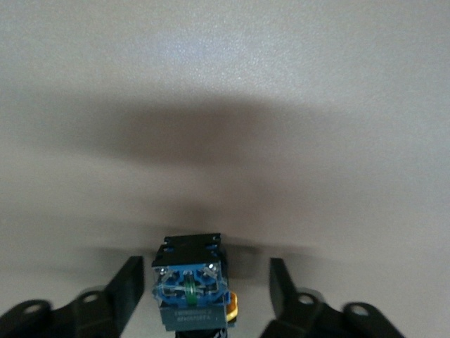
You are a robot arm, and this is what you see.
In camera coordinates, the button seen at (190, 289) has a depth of 13 cm.
